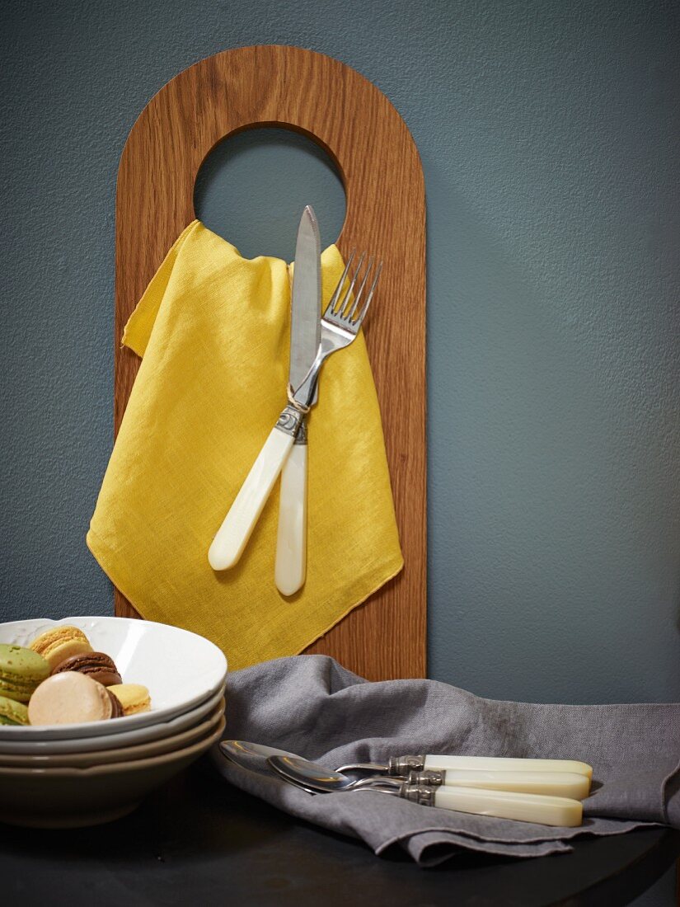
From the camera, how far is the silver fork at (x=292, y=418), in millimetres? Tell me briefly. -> Around 760 mm.
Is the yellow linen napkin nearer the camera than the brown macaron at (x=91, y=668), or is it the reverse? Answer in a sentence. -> The brown macaron is closer to the camera.
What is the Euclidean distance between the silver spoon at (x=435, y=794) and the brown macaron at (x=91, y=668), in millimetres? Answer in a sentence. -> It comes to 185 mm.
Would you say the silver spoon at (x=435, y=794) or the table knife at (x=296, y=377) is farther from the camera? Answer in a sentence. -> The table knife is the more distant one.
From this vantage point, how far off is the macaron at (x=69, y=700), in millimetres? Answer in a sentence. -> The camera is 558 mm from the macaron at (x=69, y=700).
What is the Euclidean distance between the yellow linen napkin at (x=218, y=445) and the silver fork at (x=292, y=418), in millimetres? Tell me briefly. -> About 52 mm, straight-line.
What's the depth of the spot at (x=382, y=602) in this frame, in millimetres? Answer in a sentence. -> It's 784 mm away.
